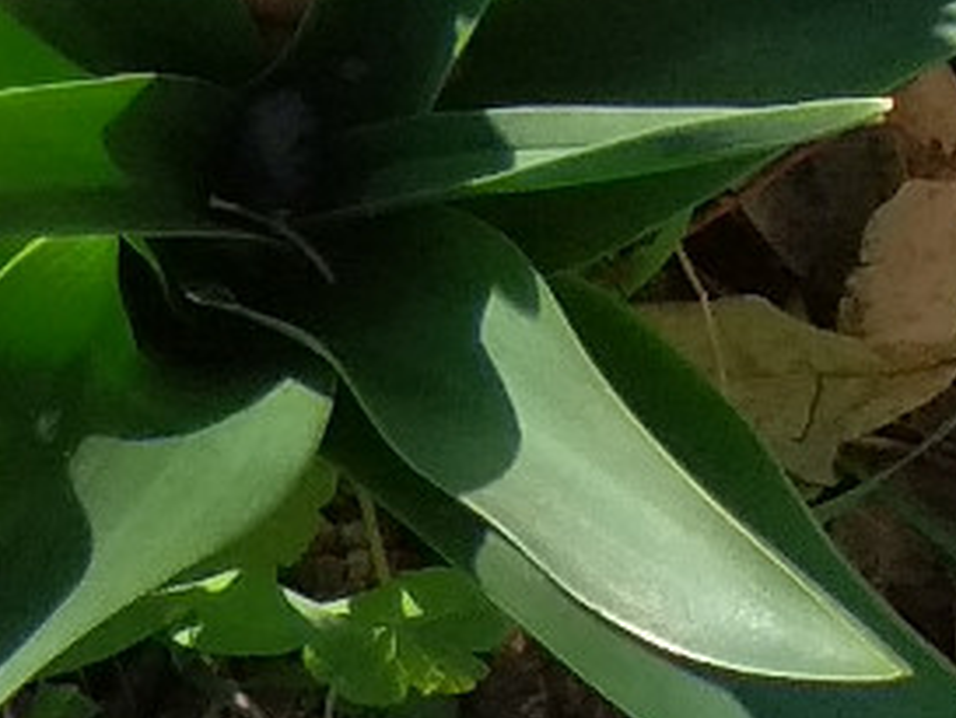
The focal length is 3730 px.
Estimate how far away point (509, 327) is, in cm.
48.2
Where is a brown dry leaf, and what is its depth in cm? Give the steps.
Pixel: (803, 376)
Opposite edges: (646, 316), (933, 401)
Apparent span = √((933 - 646)² + (401 - 316)²) = 299 px
Real span ≈ 5.0 cm
Depth = focal length × real span / apparent span = 3730 × 5.0 / 299 = 62.4 cm
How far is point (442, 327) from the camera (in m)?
0.490
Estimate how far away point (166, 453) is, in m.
0.485
